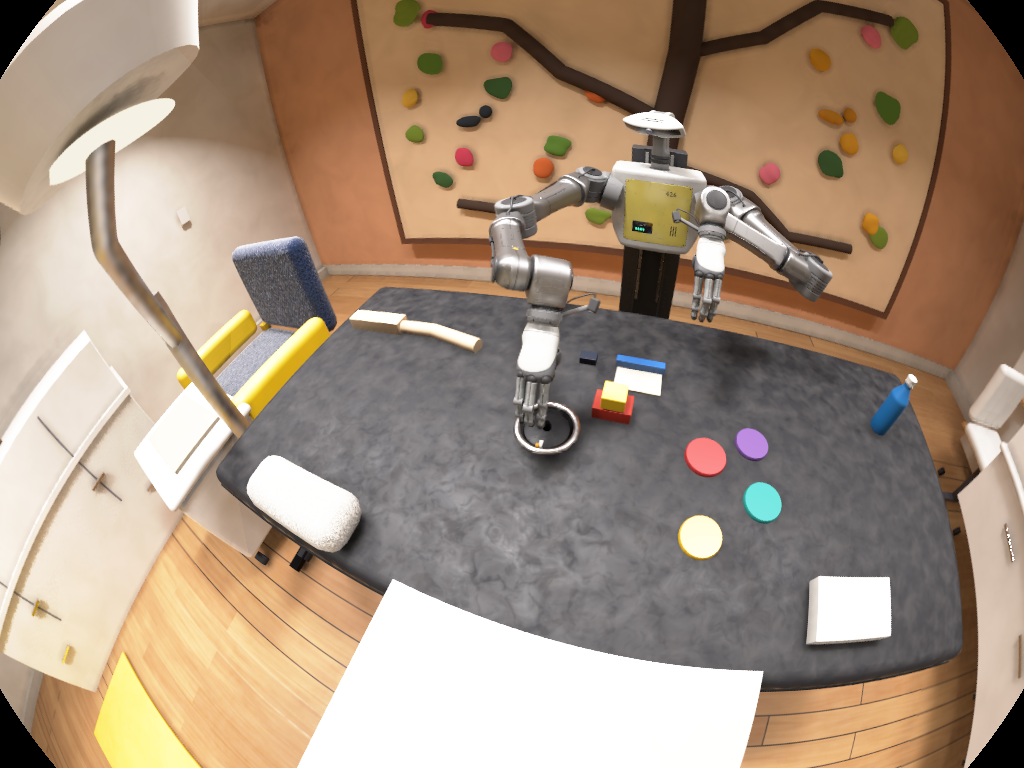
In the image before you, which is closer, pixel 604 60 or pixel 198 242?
pixel 604 60

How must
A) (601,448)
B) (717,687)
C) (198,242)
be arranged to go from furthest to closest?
1. (198,242)
2. (601,448)
3. (717,687)

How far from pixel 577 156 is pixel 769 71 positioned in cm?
132.7

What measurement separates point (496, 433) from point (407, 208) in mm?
2430

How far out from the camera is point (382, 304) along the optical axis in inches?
50.51

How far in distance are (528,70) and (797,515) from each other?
7.894 feet

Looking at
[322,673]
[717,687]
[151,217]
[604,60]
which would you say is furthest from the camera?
[151,217]

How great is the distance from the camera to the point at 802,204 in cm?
147.9

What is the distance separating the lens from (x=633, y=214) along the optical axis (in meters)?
1.035

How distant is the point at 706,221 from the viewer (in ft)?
2.146

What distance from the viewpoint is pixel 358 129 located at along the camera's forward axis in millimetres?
2208

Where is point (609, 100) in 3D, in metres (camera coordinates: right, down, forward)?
(0.545, -1.586, 1.520)

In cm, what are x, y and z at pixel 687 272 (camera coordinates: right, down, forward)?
(123.6, -78.5, 224.1)

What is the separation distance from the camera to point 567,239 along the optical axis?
7.605ft

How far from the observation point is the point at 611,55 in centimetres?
134.5

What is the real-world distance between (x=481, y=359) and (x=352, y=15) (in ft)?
9.580

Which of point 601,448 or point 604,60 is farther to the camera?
point 604,60

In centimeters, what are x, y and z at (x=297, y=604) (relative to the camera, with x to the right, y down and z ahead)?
(-94.5, 97.2, 117.6)

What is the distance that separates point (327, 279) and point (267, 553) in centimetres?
296.7

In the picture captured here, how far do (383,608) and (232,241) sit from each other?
333.7 cm

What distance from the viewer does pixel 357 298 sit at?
298.7 centimetres

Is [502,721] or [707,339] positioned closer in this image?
[502,721]

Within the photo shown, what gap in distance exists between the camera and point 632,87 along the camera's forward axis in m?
1.449
